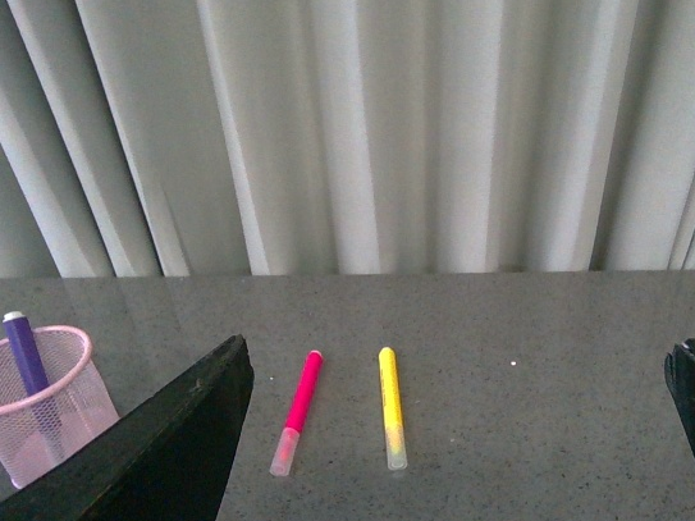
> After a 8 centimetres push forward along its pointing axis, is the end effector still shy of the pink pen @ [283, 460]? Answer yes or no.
Yes.
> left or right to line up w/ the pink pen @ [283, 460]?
left
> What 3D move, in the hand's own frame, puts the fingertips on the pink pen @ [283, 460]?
11.0 centimetres left, 28.8 centimetres down and 18.8 centimetres forward.
